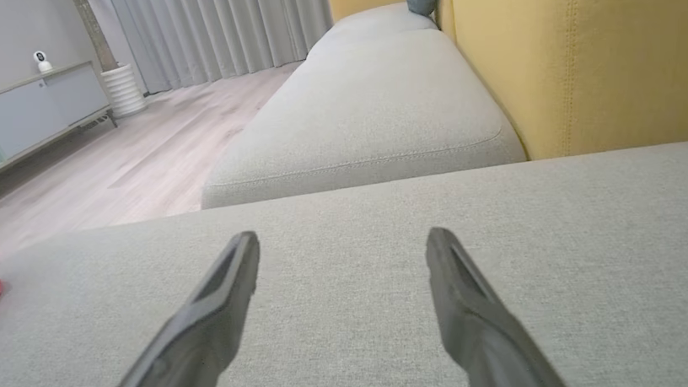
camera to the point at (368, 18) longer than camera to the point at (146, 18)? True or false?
False
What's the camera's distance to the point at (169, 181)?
~178.8 centimeters
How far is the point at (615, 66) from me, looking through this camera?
~50.5 centimeters
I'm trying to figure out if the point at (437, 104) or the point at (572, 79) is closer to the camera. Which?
The point at (572, 79)
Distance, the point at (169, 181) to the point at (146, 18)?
~281.7 centimeters
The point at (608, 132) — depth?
~54.3 centimeters
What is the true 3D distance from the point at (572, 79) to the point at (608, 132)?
~8.4 centimeters
